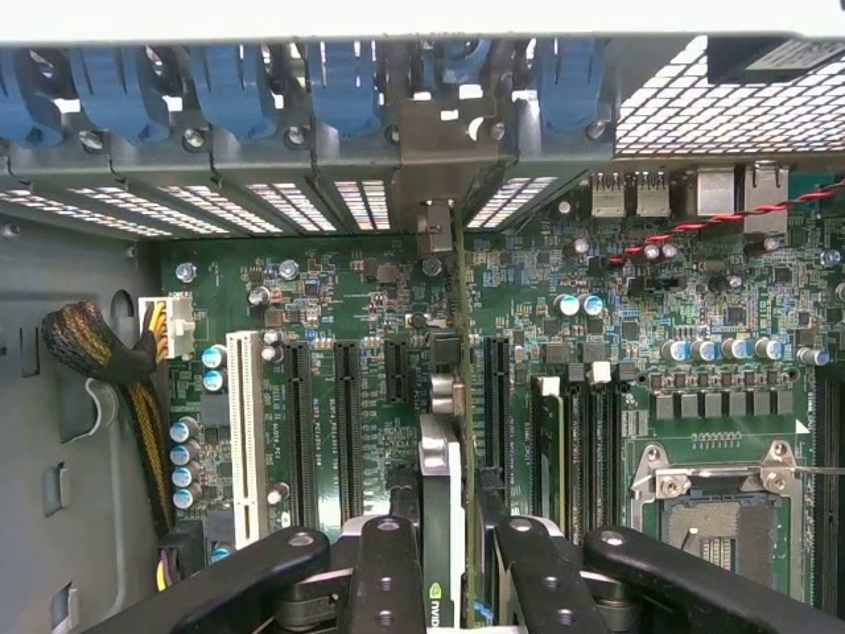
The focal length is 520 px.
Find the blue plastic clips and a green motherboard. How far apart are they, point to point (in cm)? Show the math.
Blue plastic clips: at (343, 87), depth ≈ 9.1 cm
Green motherboard: at (634, 330), depth ≈ 21.9 cm
Difference in the image plane ≈ 11.3 cm
Depth difference = 21.9 − 9.1 = 12.8 cm
Straight-line distance = √(difference in the image plane² + depth difference²) = √(11.3² + 12.8²) = 17.1 cm
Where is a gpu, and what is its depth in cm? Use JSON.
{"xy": [445, 436], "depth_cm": 15.6}
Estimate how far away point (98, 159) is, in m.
0.10
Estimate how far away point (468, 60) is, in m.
0.10
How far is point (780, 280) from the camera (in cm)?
22.0
